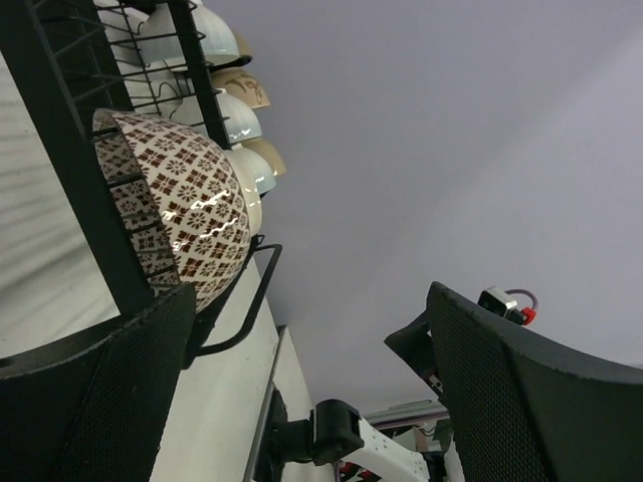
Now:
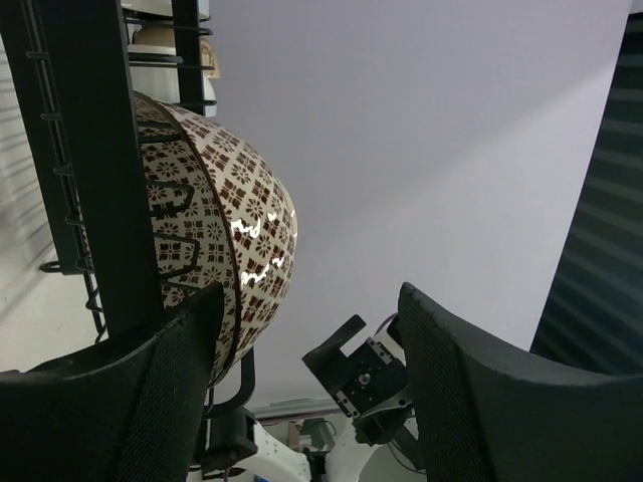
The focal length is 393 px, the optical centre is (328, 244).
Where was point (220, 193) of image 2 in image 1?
[151, 185]
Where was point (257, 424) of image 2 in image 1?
[362, 419]
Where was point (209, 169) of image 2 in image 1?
[143, 168]
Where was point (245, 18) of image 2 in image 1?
[287, 54]
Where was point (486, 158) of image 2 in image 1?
[568, 114]
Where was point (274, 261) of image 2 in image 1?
[213, 231]
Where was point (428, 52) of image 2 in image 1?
[470, 26]
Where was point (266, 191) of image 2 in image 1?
[203, 177]
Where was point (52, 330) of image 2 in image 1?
hidden
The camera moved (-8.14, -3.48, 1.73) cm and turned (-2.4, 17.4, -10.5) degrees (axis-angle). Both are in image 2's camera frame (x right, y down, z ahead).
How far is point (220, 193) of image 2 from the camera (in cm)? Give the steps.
Match in image 1: (151, 185)
Lens distortion: small
Without the rotation = (151, 185) rotated by (2.4, -17.4, 10.5) degrees = (-3, 102)
Shift in x = -3 - 220 = -223 px
Pixels from centre = -3 - 328 = -331 px
Depth = (focal length * move right - pixels from centre * move ahead) / shift = (393 * (-8.14) - (-331) * 1.73) / (-223) = (-3199.02 - (-572.63)) / (-223) = -2626.39 / (-223) = 11.8 cm
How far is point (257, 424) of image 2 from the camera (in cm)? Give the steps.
Match in image 1: (362, 419)
Lens distortion: small
Without the rotation = (362, 419) rotated by (2.4, -17.4, 10.5) degrees = (210, 397)
Shift in x = 210 - 257 = -47 px
Pixels from centre = 210 - 328 = -118 px
Depth = (focal length * move right - pixels from centre * move ahead) / shift = (393 * (-8.14) - (-118) * 1.73) / (-47) = (-3199.02 - (-204.14)) / (-47) = -2994.88 / (-47) = 63.7 cm
